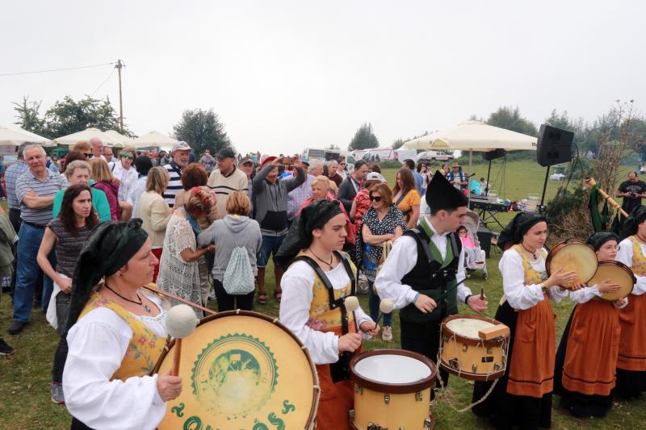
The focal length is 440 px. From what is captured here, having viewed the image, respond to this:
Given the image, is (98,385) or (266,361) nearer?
(98,385)

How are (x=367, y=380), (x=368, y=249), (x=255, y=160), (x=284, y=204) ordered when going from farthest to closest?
1. (x=255, y=160)
2. (x=284, y=204)
3. (x=368, y=249)
4. (x=367, y=380)

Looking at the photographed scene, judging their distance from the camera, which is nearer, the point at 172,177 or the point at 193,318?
the point at 193,318

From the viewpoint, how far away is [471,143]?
34.8ft

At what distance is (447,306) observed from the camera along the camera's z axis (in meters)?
3.54

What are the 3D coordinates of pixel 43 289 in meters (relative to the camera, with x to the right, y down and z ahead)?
(-3.62, 0.96, 5.71)

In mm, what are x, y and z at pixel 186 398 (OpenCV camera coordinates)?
(-575, 774, 1855)

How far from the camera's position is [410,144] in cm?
1334

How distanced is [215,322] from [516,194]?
24.8 meters

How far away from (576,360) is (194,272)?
3823mm

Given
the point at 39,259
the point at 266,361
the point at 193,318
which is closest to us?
the point at 193,318

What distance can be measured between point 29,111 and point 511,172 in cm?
3892

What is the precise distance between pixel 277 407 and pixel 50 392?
341 cm

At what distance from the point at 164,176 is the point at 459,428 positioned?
410 cm

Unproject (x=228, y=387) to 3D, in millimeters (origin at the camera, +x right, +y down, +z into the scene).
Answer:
(-410, 747, 1907)

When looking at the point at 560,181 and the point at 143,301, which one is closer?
the point at 143,301

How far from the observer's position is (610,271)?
375 cm

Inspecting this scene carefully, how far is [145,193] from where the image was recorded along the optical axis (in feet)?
17.0

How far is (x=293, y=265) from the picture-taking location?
8.84 feet

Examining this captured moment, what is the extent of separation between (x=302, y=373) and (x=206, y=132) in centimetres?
4008

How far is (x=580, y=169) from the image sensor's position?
12.6 metres

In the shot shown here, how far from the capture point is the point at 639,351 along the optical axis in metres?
4.34

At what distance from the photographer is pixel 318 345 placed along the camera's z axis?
252cm
